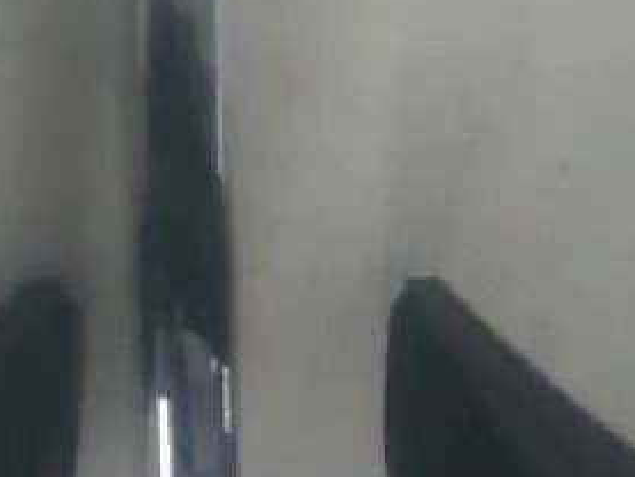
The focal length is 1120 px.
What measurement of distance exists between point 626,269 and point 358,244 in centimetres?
3.5

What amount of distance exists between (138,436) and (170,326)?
0.042 ft

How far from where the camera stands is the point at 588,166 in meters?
0.131

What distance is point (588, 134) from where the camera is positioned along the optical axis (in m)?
0.129

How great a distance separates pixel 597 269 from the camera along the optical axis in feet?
0.447

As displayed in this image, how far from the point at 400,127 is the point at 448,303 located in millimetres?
20

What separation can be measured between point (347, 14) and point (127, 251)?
0.108 feet

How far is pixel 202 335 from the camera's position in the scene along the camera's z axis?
122 mm

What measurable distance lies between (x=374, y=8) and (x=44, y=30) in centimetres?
3.4

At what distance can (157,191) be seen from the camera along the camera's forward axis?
11.4cm

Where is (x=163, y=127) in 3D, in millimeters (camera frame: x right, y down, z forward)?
(-15, -11, 112)

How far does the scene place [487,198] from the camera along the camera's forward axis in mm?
128

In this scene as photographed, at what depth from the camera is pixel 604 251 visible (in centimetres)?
13.6

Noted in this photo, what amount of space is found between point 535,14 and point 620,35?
0.44 inches

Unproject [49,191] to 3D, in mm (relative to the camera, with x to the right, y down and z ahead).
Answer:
(-26, -5, 110)

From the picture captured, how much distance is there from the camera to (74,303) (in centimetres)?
11.3

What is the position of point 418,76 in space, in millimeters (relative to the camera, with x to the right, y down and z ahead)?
(11, -17, 119)

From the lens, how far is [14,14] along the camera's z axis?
10.3 centimetres
